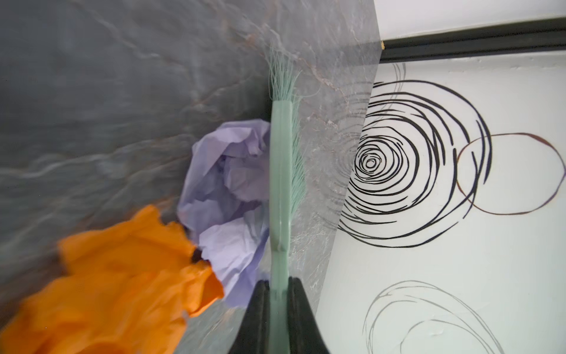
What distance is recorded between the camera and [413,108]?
0.383 metres

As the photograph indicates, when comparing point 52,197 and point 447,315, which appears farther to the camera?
point 447,315

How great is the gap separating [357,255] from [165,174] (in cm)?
40.5

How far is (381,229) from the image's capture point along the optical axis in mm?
386

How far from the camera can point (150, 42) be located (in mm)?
83

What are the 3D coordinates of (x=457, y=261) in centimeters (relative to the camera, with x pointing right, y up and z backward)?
(29.4, -12.9, -32.0)

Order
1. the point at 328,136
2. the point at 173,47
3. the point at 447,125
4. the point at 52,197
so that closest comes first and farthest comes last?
the point at 52,197
the point at 173,47
the point at 328,136
the point at 447,125

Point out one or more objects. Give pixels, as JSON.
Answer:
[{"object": "mint brush", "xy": [279, 183]}]

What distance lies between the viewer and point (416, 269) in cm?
34.8

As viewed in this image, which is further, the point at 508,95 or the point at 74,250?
the point at 508,95

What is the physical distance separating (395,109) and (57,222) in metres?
0.480

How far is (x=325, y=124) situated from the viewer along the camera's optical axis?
0.764 ft

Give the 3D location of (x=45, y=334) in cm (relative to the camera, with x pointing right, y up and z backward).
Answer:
(-7.7, -4.9, -6.6)

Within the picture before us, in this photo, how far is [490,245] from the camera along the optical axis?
303 millimetres

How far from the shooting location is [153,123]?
0.296 feet

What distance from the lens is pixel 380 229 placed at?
387 mm

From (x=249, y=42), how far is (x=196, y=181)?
3.40 inches

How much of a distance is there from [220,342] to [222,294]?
0.076m
